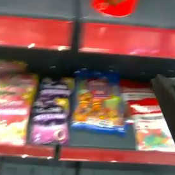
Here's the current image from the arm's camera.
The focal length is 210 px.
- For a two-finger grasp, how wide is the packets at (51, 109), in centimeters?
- Around 11.8 cm, I'd say.
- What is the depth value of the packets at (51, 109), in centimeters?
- It's 66.1 cm away.
